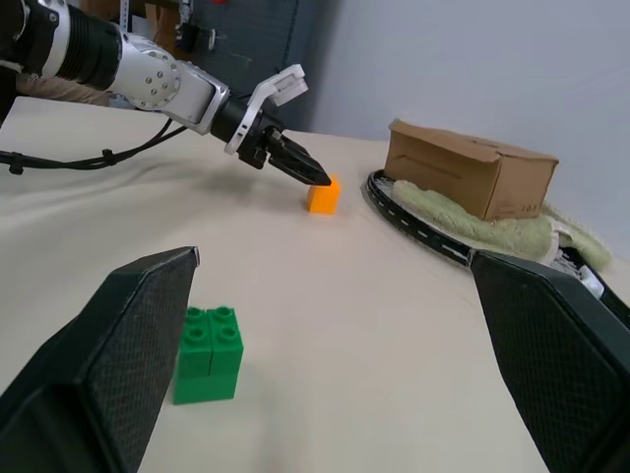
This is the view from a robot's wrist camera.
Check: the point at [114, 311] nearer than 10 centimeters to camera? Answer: Yes
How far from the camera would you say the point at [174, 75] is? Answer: 36.2 centimeters
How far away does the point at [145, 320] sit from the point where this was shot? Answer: 6.9 centimeters
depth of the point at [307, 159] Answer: 42.4 centimeters
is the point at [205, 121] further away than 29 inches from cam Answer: No
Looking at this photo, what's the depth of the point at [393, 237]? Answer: 44.8 centimeters
